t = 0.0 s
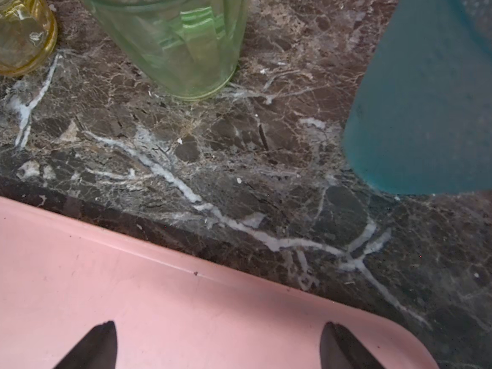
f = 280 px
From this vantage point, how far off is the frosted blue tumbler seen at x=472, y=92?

73 millimeters.

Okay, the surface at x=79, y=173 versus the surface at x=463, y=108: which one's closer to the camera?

The surface at x=463, y=108.

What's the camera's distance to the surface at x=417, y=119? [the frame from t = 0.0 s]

95 millimeters.

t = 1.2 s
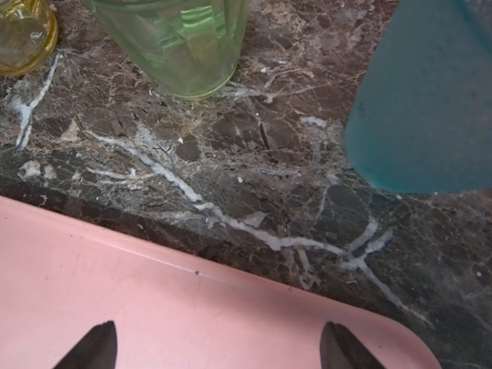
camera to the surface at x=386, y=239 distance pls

170 millimeters.

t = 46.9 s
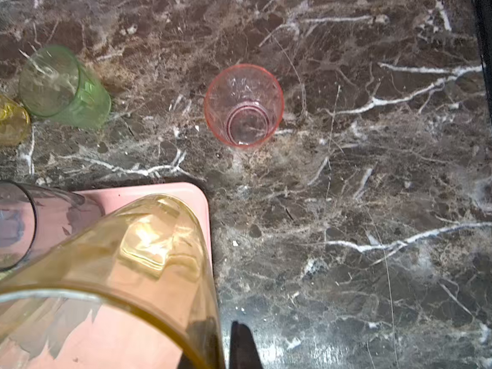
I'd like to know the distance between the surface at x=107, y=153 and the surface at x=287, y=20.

310 millimeters.

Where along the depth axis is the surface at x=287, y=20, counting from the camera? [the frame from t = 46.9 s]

396 millimeters.

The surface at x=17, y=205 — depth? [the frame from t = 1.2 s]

167 millimeters.

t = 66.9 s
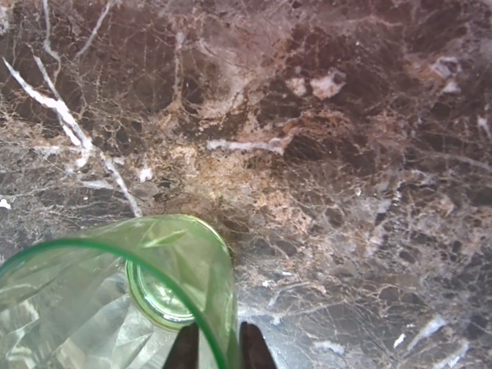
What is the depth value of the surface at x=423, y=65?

148 millimeters.

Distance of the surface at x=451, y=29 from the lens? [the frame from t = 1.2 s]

70 millimeters.

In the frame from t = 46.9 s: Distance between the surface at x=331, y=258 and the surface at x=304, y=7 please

315 millimeters.

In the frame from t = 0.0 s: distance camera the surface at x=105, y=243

168 millimeters.

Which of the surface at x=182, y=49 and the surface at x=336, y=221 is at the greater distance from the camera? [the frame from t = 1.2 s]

The surface at x=336, y=221.

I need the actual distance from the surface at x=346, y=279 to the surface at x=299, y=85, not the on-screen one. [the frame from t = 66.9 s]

100 millimeters.

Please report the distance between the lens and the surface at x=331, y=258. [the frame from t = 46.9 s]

373 millimeters.

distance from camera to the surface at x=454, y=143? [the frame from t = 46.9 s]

373 millimeters.

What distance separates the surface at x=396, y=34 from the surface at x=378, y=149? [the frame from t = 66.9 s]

53 millimeters.

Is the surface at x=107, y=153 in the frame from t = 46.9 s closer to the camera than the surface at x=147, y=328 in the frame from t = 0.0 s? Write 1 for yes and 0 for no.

0

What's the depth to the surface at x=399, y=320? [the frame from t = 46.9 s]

364 millimeters.

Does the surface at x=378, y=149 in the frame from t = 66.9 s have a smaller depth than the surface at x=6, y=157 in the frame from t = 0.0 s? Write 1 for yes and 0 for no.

1

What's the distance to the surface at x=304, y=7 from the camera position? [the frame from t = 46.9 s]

395 millimeters.

